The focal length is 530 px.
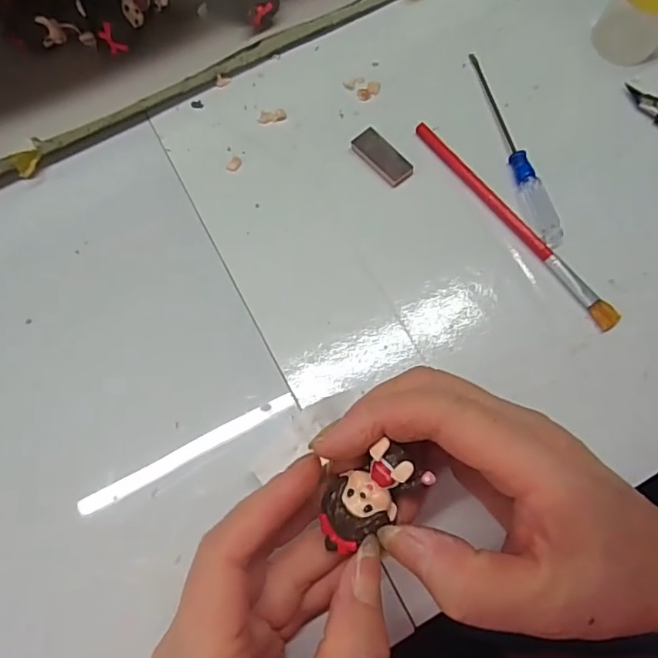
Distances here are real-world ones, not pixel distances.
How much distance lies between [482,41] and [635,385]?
0.706ft

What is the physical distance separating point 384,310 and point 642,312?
12.9 cm

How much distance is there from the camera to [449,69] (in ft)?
1.019

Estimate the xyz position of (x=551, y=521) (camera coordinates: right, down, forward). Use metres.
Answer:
(0.071, 0.062, 0.172)

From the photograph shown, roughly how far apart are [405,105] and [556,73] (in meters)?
0.094

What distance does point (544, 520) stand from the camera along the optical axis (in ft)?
0.567

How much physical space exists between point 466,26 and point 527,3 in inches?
1.78

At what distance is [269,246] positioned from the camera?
0.274 meters

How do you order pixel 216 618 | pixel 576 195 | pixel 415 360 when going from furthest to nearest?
pixel 576 195
pixel 415 360
pixel 216 618

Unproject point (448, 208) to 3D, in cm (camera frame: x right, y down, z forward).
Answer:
(6.3, -6.4, 28.1)

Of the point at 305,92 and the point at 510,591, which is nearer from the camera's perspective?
the point at 510,591

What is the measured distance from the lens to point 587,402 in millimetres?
253

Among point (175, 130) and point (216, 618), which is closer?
point (216, 618)

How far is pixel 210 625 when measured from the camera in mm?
158

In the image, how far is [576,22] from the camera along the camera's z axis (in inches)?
12.88

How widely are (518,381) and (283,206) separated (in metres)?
0.148

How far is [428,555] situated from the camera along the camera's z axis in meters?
0.172

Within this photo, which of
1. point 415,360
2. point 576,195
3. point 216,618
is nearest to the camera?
point 216,618

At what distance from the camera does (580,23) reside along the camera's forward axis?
12.85 inches

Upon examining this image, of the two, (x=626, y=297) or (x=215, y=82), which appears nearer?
(x=626, y=297)

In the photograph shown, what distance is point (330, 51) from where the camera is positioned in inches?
12.25

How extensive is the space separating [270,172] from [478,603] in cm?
22.1

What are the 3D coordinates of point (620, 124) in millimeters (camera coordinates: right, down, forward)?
(165, -116, 302)
